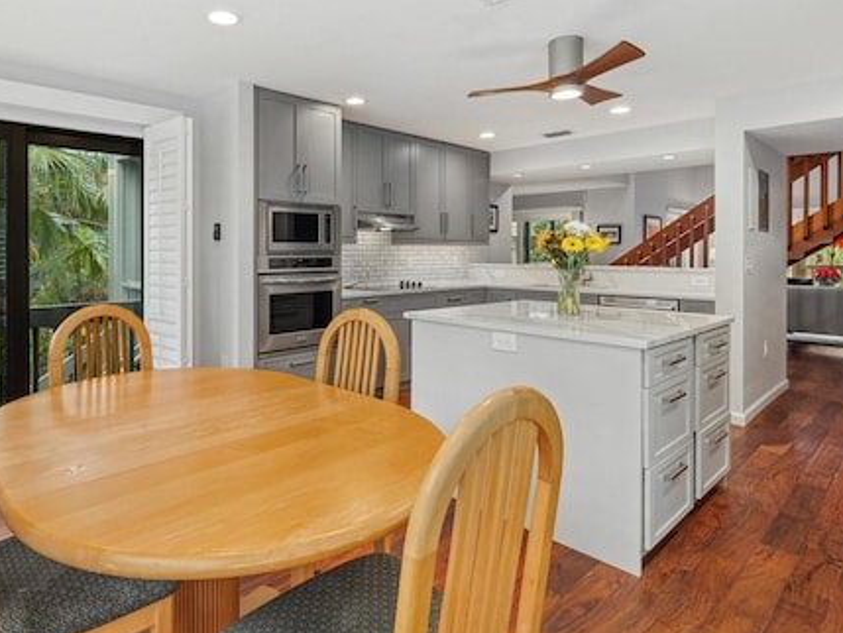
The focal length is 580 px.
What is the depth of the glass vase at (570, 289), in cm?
299.0
